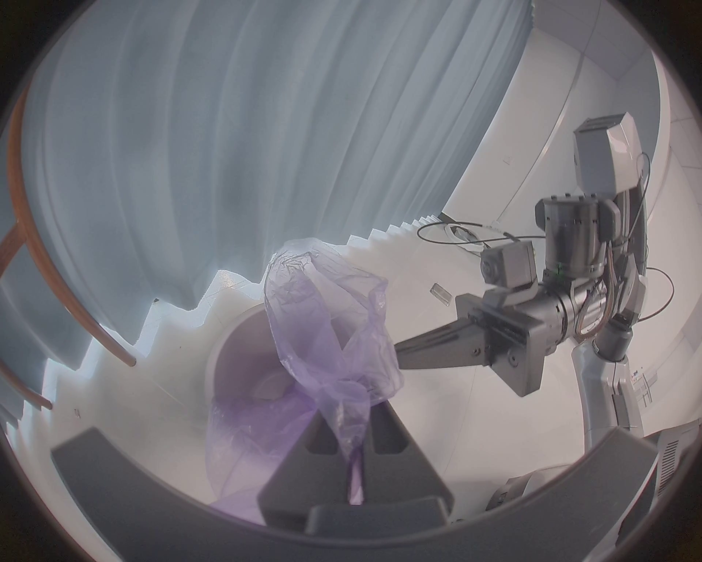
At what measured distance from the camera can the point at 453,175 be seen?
56.05 inches

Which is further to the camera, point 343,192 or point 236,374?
point 343,192

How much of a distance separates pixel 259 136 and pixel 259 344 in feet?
1.24

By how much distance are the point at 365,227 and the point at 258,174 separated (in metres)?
0.64

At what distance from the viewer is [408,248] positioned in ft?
3.73

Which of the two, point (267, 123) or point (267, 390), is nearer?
point (267, 123)

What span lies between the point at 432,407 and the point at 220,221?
76.6 centimetres

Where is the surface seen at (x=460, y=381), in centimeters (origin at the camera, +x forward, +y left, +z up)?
(56.0, -38.3, -34.8)

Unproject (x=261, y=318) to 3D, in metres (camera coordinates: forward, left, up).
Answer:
(0.259, 0.129, -0.053)

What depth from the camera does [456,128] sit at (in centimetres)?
81.7

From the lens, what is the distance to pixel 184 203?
264 mm

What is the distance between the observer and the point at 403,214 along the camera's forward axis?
3.781 ft

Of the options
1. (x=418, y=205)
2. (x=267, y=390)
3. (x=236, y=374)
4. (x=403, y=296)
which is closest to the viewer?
(x=236, y=374)

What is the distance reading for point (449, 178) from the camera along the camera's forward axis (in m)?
1.38

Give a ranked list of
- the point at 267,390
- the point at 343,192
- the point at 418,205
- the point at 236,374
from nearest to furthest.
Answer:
the point at 236,374 → the point at 267,390 → the point at 343,192 → the point at 418,205

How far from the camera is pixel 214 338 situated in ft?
1.33

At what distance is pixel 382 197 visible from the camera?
825 mm

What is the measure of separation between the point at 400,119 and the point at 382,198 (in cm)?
36.0

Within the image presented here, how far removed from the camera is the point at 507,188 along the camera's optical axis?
1.44m

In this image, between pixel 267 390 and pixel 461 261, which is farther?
pixel 461 261

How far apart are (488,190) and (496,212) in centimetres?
24.6

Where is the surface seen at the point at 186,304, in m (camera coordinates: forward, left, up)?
(0.371, 0.397, -0.056)
